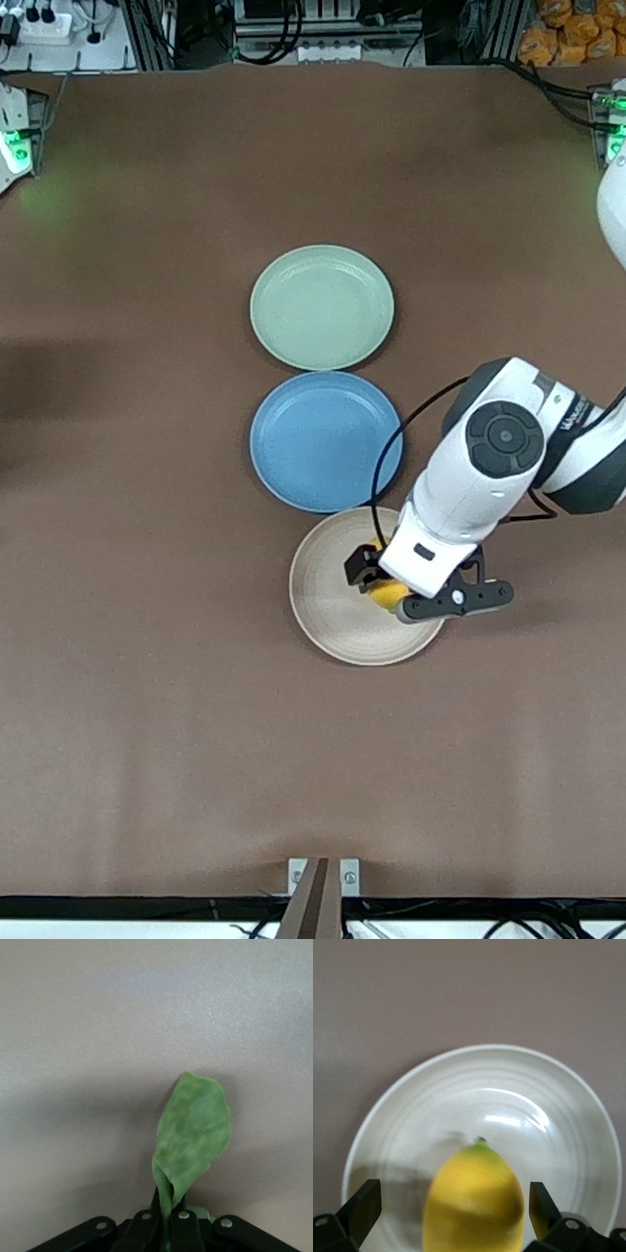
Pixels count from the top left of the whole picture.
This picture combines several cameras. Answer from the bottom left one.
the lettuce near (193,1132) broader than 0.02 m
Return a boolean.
true
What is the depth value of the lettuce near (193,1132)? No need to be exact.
6 in
